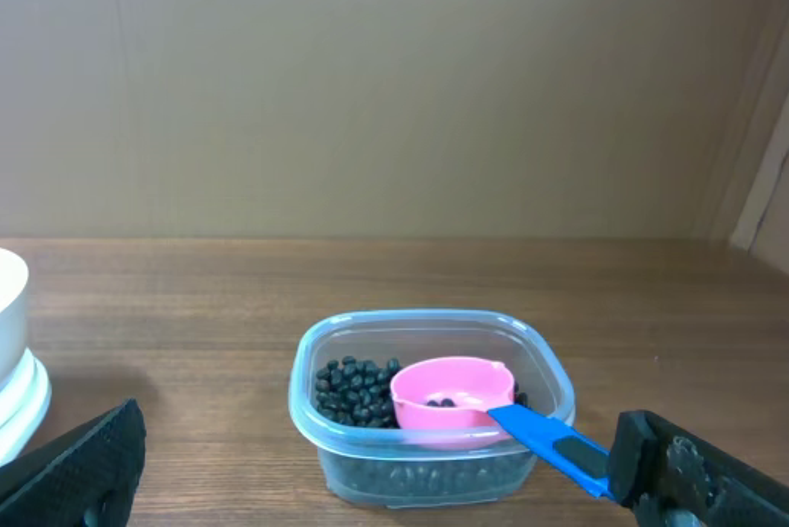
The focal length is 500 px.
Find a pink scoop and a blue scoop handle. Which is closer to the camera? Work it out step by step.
Pink scoop: pixel (470, 381), depth ≈ 32.5 cm
Blue scoop handle: pixel (576, 455), depth ≈ 21.2 cm
Comparison: 21.2 < 32.5
Answer: blue scoop handle
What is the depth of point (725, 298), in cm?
53.3
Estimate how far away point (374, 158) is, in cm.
59.8
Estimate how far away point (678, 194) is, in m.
0.65
